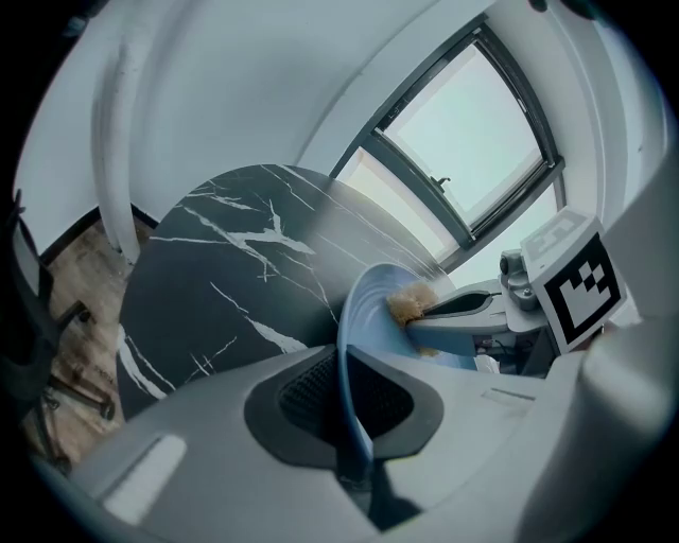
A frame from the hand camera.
[INFO] the sponge at pixel 410,307 depth (from camera) (centimeters): 16.2
[INFO] point 434,282 depth (from camera) (centimeters): 39.2
[INFO] depth to point 464,210 (centimeters): 77.8
[INFO] sensor-to-point 386,284 distance (centimeters): 18.2
[INFO] line length point 247,336 to the sponge at pixel 410,307 (centimeters): 15.4
[INFO] depth at point 401,247 (centimeters): 39.0
